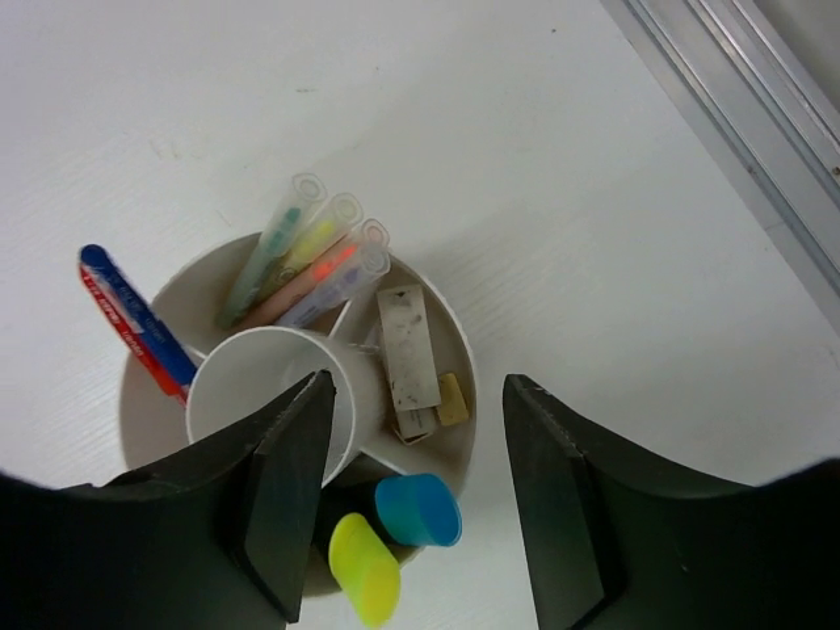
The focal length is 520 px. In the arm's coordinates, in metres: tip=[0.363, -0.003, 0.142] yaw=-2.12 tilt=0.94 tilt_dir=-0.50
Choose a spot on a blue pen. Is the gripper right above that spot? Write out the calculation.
Blue pen: pixel (152, 331)
Spot straight below the gripper: (431, 375)
Gap right in the image ≈ -0.104 m
Gap up in the image ≈ 0.018 m
Image right, in the arm's axes = (cos(yaw), sin(yaw)) = (cos(-2.12), sin(-2.12)) = (-0.522, -0.853)
Image up, in the arm's axes = (-sin(yaw), cos(yaw)) = (0.853, -0.522)
Move = gap right × image right + gap up × image up = -0.104 × (-0.522, -0.853) + 0.018 × (0.853, -0.522) = (0.070, 0.079) m
Goal = tip + move = (0.363, -0.003) + (0.070, 0.079) = (0.433, 0.076) m
Length of the move = √(0.070² + 0.079²) = 0.106 m
Lined up (within 0.02 m)? 0.106 ≥ 0.02, so no
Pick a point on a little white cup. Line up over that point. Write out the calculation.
Little white cup: pixel (260, 361)
Spot straight below the gripper: (431, 375)
Gap right in the image ≈ -0.064 m
Gap up in the image ≈ 0.007 m
Image right, in the arm's axes = (cos(yaw), sin(yaw)) = (cos(-2.12), sin(-2.12)) = (-0.522, -0.853)
Image up, in the arm's axes = (-sin(yaw), cos(yaw)) = (0.853, -0.522)
Move = gap right × image right + gap up × image up = -0.064 × (-0.522, -0.853) + 0.007 × (0.853, -0.522) = (0.039, 0.051) m
Goal = tip + move = (0.363, -0.003) + (0.039, 0.051) = (0.402, 0.048) m
Length of the move = √(0.039² + 0.051²) = 0.064 m
Lined up before moving (within 0.02 m)? 0.064 ≥ 0.02, so no
